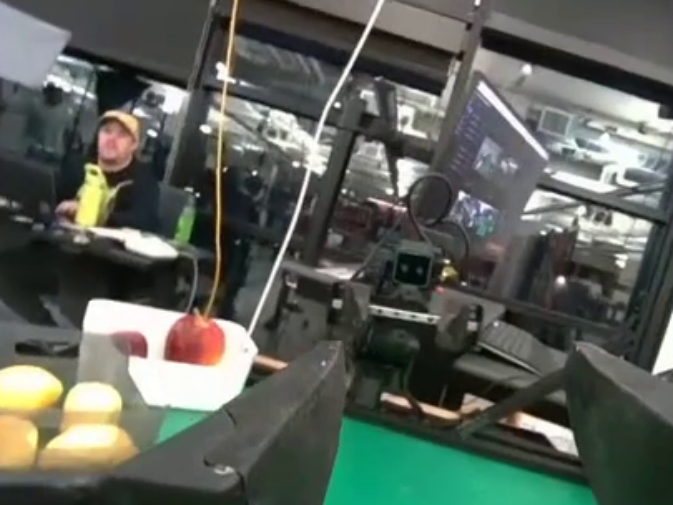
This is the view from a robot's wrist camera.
the spot at pixel x=647, y=22 camera depth (mm): 2245
the spot at pixel x=298, y=394 observed depth (mm): 81
depth gap the spot at pixel x=404, y=296 vs the spot at pixel x=628, y=477 (mm): 548
